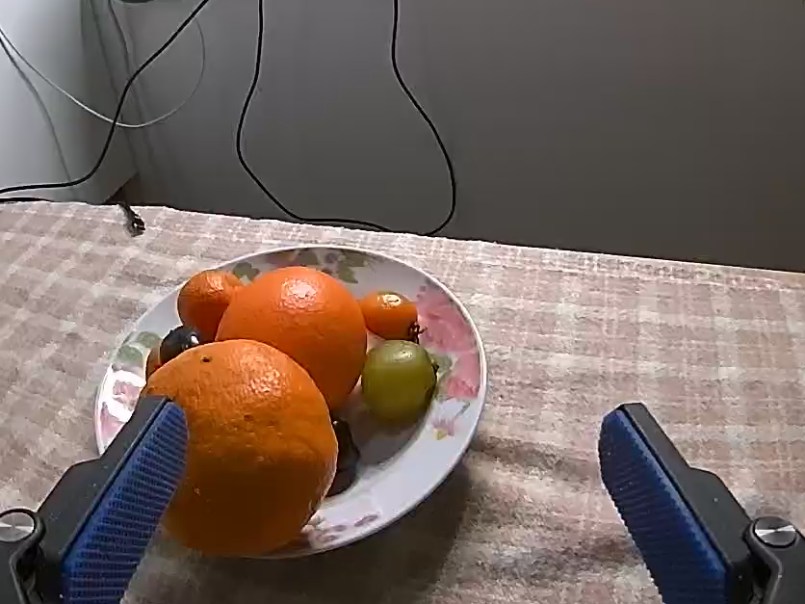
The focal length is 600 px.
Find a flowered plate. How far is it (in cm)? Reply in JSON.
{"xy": [403, 462], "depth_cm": 23.0}
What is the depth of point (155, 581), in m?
0.202
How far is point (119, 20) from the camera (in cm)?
63.5
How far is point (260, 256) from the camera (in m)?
0.322
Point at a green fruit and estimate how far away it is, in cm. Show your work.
Pixel: (398, 384)
Endpoints: (398, 340), (398, 423)
Span in the image = 423 - 340 = 83 px
True span ≈ 3.6 cm
Depth = focal length × true span / span in the image = 600 × 3.6 / 83 = 26.0 cm
